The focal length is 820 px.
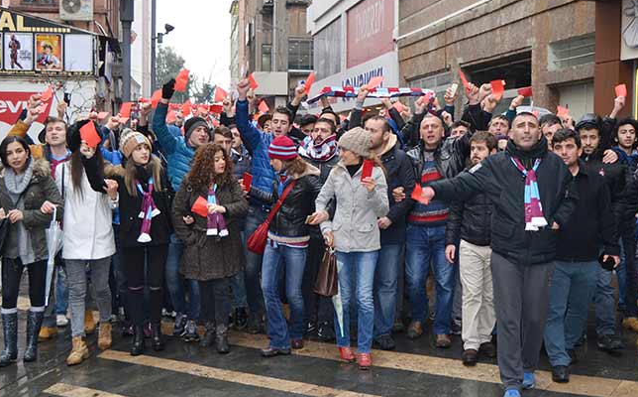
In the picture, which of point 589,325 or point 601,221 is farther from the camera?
point 589,325

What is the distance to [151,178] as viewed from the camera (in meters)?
7.45

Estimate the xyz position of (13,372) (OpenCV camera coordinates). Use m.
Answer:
(-2.58, 1.47, 7.07)

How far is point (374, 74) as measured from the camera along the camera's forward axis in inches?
937

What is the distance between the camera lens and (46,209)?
7062 millimetres

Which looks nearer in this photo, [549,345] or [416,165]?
[549,345]

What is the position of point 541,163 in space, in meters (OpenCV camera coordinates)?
(1.60, -0.25, 5.85)

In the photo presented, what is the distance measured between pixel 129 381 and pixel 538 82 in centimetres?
981

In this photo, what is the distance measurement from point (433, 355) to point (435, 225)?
3.77ft

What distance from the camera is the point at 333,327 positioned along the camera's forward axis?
7.84 m

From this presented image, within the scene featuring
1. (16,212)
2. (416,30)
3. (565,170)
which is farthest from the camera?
(416,30)

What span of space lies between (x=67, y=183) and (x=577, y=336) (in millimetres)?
4597

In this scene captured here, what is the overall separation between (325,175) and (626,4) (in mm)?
6624

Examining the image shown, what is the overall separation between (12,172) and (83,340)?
5.23ft

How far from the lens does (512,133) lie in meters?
5.89

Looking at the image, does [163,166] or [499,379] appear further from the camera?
[163,166]

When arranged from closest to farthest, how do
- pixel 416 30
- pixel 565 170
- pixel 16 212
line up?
pixel 565 170, pixel 16 212, pixel 416 30

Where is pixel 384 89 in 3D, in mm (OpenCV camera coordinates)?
(872, -1435, 10800)

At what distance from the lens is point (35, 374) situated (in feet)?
22.9

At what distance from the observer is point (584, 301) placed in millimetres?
6655

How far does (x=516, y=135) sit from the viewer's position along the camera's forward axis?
19.1ft

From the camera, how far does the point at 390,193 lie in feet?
23.4

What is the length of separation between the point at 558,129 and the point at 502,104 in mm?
9695
